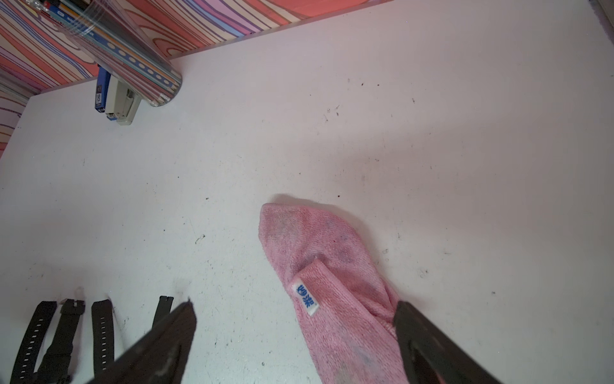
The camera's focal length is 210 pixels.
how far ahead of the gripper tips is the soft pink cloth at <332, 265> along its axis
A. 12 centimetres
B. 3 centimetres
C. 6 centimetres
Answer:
A
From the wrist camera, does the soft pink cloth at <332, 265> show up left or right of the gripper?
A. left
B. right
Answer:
B
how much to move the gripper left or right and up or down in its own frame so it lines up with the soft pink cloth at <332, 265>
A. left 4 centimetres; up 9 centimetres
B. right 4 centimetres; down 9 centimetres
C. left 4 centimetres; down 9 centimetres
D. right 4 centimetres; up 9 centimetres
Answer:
B
